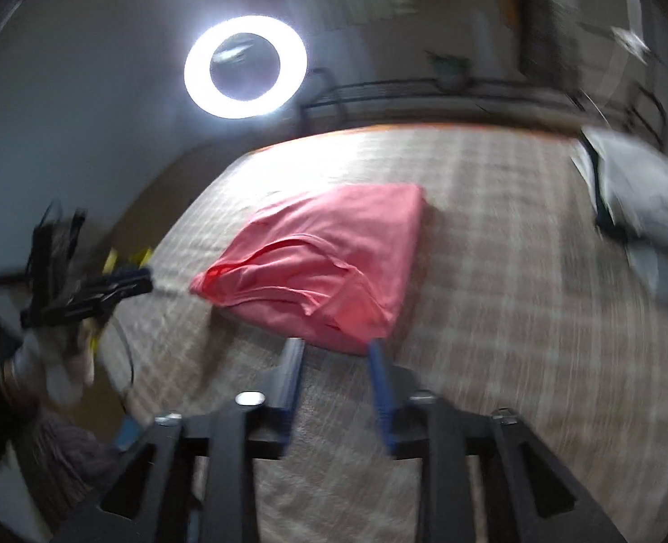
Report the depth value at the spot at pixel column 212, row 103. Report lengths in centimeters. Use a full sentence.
From the lens, the spot at pixel column 212, row 103 is about 52.0 centimeters away.

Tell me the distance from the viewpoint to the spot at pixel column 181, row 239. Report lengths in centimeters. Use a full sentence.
The z-distance from the camera to the spot at pixel column 181, row 239 is 51.2 centimeters.

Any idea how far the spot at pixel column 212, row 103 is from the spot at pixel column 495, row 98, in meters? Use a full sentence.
distance from the spot at pixel column 212, row 103 to the spot at pixel column 495, row 98 is roughly 0.843 meters

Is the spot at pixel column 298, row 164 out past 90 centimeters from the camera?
no

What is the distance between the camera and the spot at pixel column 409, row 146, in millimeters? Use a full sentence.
Relative to the camera, the spot at pixel column 409, row 146 sits at a depth of 419 millimeters.

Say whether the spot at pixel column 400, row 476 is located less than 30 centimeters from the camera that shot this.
yes

